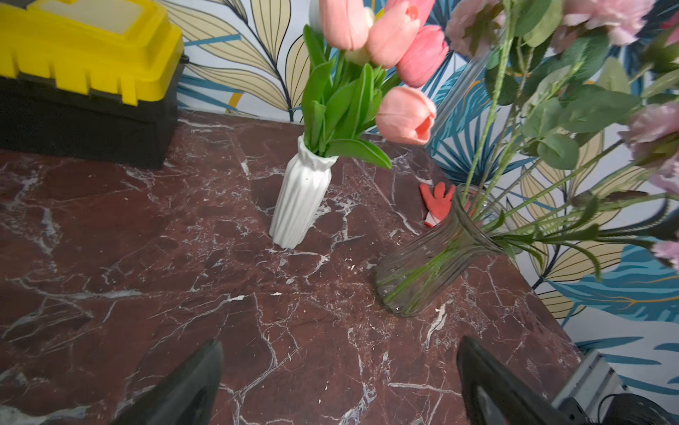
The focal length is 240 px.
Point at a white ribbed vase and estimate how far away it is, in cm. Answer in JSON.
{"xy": [299, 205], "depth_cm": 32.2}
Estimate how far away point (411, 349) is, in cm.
38.5
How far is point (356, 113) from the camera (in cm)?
20.5
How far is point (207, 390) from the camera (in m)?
0.08
